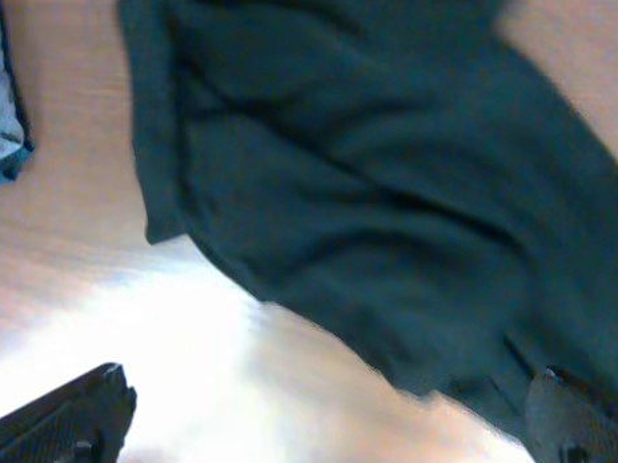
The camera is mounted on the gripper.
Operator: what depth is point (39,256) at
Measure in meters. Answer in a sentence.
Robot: The depth of point (39,256) is 0.505 m.
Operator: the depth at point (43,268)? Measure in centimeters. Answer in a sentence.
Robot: The camera is separated from point (43,268) by 50.6 cm.
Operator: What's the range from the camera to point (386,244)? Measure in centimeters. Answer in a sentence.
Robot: From where the picture was taken, point (386,244) is about 30.1 cm away.
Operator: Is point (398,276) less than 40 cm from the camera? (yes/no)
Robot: yes
